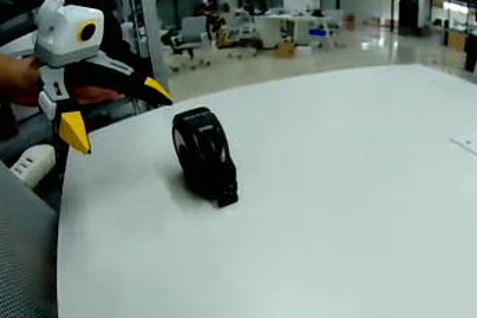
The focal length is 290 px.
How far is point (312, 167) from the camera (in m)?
0.348
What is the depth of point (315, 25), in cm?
440.1
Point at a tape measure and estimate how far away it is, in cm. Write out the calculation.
Position in the image: (197, 132)
Edge pixels: (190, 110), (220, 205)
Apparent size = √((220 - 190)² + (205 - 110)²) = 100 px
True size ≈ 10.7 cm
Distance from the camera = focal length · true size / apparent size = 290 · 10.7 / 100 = 31.0 cm
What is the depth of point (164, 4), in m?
4.630
